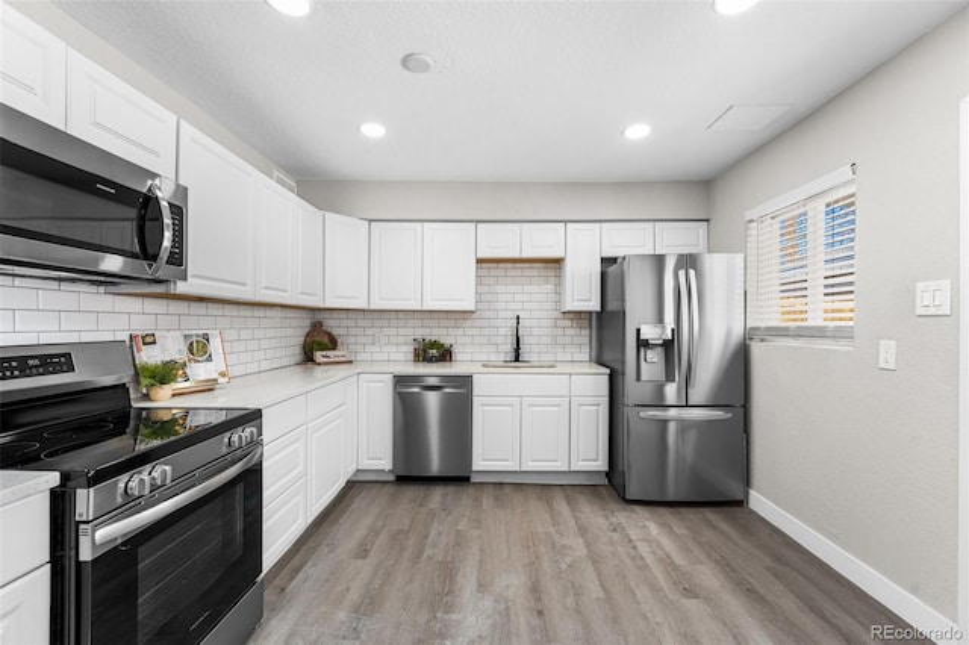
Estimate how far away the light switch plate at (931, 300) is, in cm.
191.8
